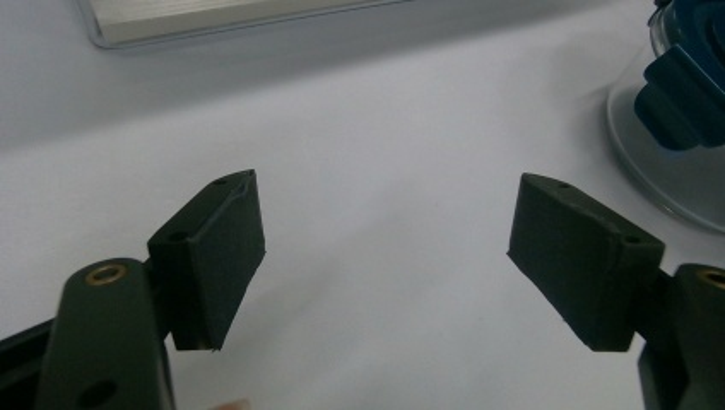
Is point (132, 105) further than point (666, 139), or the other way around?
point (666, 139)

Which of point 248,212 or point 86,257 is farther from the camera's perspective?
point 86,257

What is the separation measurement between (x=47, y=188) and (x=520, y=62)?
0.895 feet

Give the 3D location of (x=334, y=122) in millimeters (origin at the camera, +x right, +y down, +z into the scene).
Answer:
(-15, -43, 190)

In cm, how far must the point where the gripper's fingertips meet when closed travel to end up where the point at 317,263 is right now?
5.7

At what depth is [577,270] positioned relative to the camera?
8.6cm

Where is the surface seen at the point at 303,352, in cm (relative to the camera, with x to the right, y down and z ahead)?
(-2.2, 5.4, 13.5)

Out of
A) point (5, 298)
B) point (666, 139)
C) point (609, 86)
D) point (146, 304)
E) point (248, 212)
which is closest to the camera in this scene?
point (146, 304)

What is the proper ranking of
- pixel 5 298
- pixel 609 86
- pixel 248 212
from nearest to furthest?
pixel 248 212, pixel 5 298, pixel 609 86

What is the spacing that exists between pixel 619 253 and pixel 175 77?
193mm

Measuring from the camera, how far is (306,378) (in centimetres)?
13.1

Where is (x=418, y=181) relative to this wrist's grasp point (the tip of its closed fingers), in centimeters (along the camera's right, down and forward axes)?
(2.3, -0.7, 7.6)

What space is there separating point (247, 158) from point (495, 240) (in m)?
0.12

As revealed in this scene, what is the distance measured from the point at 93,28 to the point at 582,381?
27.4 centimetres

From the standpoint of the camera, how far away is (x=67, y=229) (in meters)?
0.14

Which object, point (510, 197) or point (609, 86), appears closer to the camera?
point (510, 197)

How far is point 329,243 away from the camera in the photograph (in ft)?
0.52

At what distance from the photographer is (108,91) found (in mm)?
168

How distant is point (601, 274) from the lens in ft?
0.26

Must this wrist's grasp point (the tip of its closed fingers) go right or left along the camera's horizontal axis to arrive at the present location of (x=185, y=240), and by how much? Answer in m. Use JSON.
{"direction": "left", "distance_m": 0.039}

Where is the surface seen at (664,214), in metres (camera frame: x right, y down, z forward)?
(0.175, 0.005, 0.214)

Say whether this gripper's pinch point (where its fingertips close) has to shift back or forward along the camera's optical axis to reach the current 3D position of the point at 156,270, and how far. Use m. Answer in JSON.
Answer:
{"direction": "back", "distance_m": 0.035}

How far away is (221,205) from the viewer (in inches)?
3.27

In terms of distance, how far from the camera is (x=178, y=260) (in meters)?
0.07

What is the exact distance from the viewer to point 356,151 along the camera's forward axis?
184 mm

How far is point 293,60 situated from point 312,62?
10 mm

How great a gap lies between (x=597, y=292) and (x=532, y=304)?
0.09 meters
